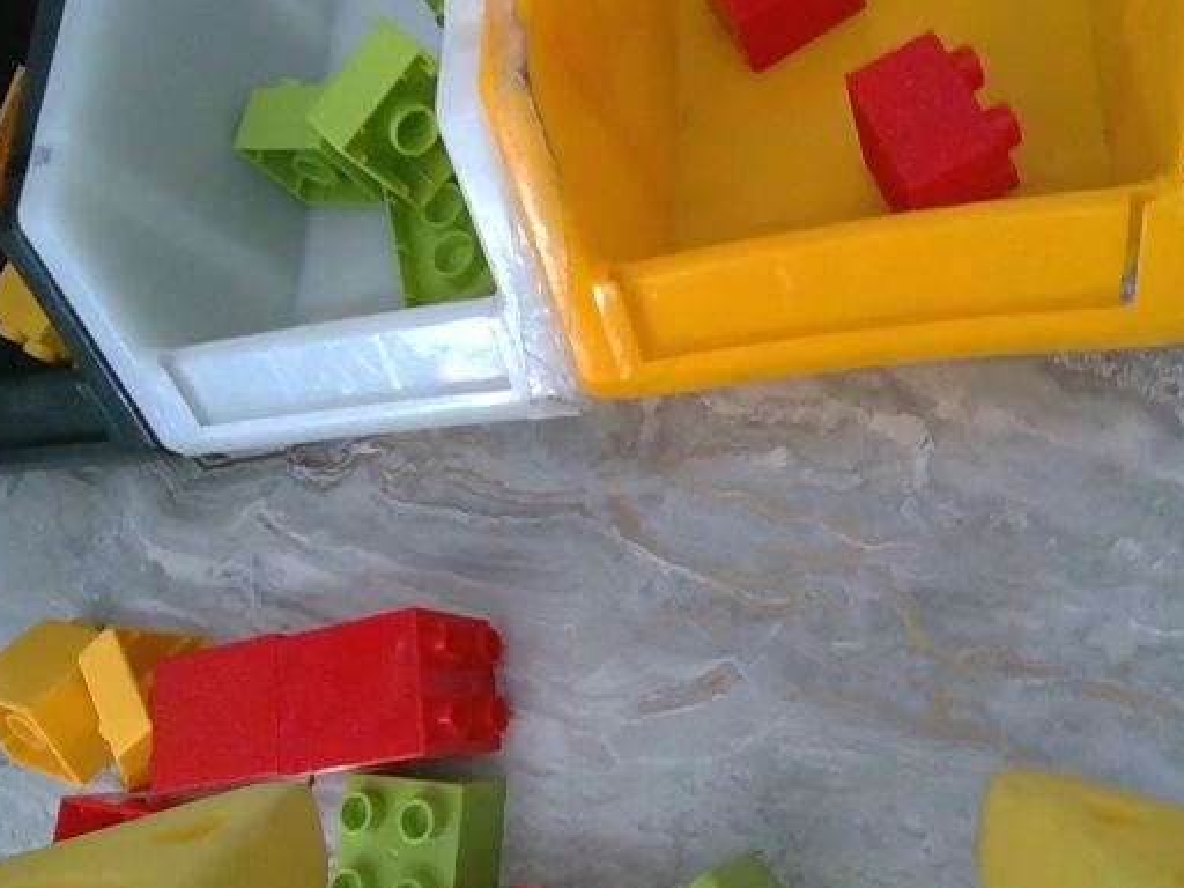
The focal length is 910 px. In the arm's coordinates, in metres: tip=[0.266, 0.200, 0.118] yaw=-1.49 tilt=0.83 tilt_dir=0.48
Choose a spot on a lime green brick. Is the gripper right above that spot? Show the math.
Lime green brick: pixel (280, 144)
Going straight down, the gripper lands at: (847, 790)
Gap right in the image ≈ -0.130 m
Gap up in the image ≈ 0.167 m
Image right, in the arm's axes = (cos(yaw), sin(yaw)) = (cos(-1.49), sin(-1.49)) = (0.081, -0.997)
Image up, in the arm's axes = (-sin(yaw), cos(yaw)) = (0.997, 0.081)
Move = gap right * image right + gap up * image up = -0.130 * (0.081, -0.997) + 0.167 * (0.997, 0.081) = (0.156, 0.143) m
Target = tip + move = (0.266, 0.200) + (0.156, 0.143) = (0.422, 0.343) m
Length of the move = sqrt(0.156^2 + 0.143^2) = 0.212 m
Lined up (within 0.02 m)? 0.212 >= 0.02, so no
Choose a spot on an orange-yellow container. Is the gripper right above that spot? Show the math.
Orange-yellow container: pixel (773, 253)
Going straight down, the gripper lands at: (847, 790)
Gap right in the image ≈ 0.005 m, ignoring height (the point only appears left of the landing spot because of the viewpoint)
Gap up in the image ≈ 0.095 m
Image right, in the arm's axes = (cos(yaw), sin(yaw)) = (cos(-1.49), sin(-1.49)) = (0.081, -0.997)
Image up, in the arm's axes = (-sin(yaw), cos(yaw)) = (0.997, 0.081)
Move = gap right * image right + gap up * image up = 0.005 * (0.081, -0.997) + 0.095 * (0.997, 0.081) = (0.095, 0.003) m
Target = tip + move = (0.266, 0.200) + (0.095, 0.003) = (0.361, 0.203) m
Length of the move = sqrt(0.095^2 + 0.003^2) = 0.095 m
Lined up (within 0.02 m)? 0.095 >= 0.02, so no
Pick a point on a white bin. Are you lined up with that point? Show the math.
White bin: pixel (246, 315)
Going straight down, the gripper lands at: (847, 790)
Gap right in the image ≈ -0.150 m
Gap up in the image ≈ 0.127 m
Image right, in the arm's axes = (cos(yaw), sin(yaw)) = (cos(-1.49), sin(-1.49)) = (0.081, -0.997)
Image up, in the arm's axes = (-sin(yaw), cos(yaw)) = (0.997, 0.081)
Move = gap right * image right + gap up * image up = -0.150 * (0.081, -0.997) + 0.127 * (0.997, 0.081) = (0.114, 0.160) m
Target = tip + move = (0.266, 0.200) + (0.114, 0.160) = (0.380, 0.360) m
Length of the move = sqrt(0.114^2 + 0.160^2) = 0.196 m
Lined up (within 0.02 m)? 0.196 >= 0.02, so no
